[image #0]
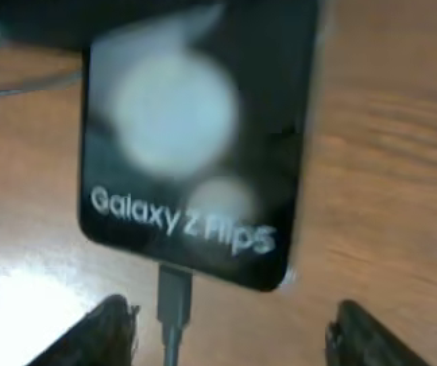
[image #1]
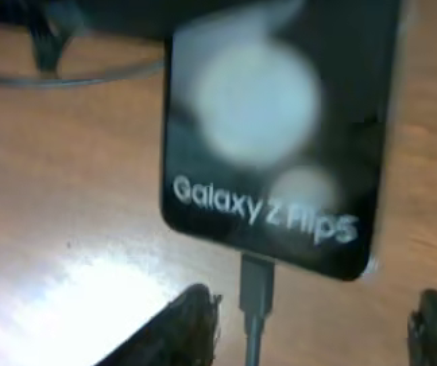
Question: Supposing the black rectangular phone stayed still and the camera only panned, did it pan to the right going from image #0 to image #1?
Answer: no

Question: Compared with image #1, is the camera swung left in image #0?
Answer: no

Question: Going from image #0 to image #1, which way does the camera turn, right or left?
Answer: left

